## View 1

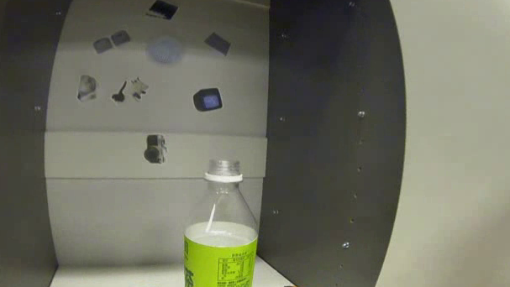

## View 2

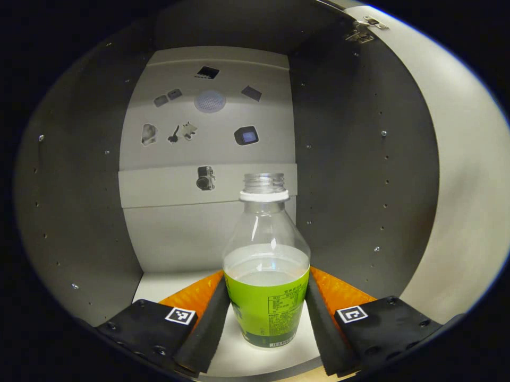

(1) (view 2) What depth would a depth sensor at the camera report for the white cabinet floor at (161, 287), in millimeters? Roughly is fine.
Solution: 228
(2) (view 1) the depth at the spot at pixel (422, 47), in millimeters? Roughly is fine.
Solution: 196
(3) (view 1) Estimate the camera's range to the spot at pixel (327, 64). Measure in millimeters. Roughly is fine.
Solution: 339
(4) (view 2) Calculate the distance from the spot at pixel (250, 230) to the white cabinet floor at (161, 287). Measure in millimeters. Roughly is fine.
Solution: 270
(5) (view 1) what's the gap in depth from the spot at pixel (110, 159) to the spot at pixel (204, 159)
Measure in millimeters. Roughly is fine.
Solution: 65
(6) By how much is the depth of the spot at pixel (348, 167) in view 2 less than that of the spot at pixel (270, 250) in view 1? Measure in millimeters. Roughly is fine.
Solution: 205
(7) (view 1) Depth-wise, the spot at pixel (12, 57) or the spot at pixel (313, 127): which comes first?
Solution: spot at pixel (12, 57)
